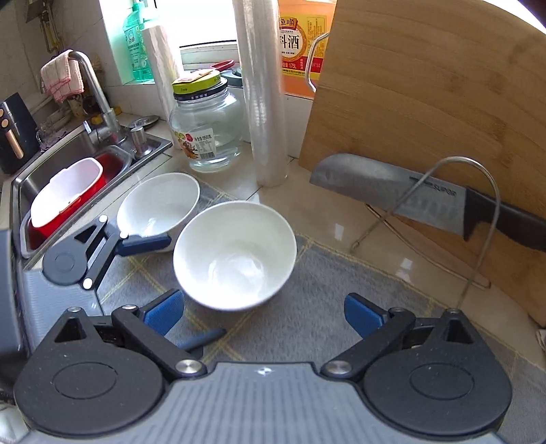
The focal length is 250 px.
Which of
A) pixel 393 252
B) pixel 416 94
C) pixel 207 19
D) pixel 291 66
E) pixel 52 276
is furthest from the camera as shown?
pixel 207 19

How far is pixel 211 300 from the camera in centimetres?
20.5

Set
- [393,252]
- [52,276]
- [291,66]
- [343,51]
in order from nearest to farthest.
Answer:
[52,276] < [343,51] < [393,252] < [291,66]

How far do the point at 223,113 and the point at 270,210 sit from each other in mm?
183

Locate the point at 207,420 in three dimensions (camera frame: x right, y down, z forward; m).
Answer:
(-0.011, 0.036, 0.038)

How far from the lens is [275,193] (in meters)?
0.341

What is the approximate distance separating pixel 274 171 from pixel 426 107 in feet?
0.697

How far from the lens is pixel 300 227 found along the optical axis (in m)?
0.296

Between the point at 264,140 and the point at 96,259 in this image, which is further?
the point at 264,140

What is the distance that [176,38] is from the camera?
309mm

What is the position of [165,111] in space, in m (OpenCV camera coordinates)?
(-0.178, -0.219, 0.398)

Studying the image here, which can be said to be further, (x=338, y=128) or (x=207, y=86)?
(x=207, y=86)

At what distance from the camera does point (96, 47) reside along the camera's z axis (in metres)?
0.509

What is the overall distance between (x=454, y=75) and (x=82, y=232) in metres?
0.347

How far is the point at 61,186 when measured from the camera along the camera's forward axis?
46.4 cm

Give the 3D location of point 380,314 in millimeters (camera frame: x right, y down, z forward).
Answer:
(47, 33, 91)

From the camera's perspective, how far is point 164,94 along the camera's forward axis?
37.2 centimetres

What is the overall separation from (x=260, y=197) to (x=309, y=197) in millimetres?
65

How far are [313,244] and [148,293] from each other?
191 mm

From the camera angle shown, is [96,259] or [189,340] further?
[189,340]

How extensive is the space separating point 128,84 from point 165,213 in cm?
54.0

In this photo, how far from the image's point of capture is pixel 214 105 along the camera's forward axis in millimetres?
322

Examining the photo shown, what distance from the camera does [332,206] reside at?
0.315m
